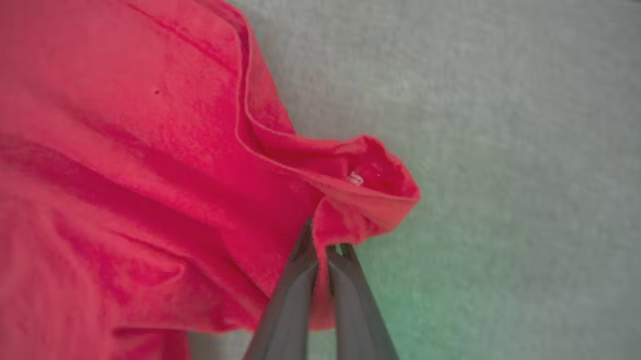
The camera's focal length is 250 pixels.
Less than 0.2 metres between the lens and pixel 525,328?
yes

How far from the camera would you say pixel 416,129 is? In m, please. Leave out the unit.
0.13

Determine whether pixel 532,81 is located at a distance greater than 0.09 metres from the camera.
yes

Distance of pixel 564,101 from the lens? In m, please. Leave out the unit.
0.13

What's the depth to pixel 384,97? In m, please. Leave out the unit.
0.13

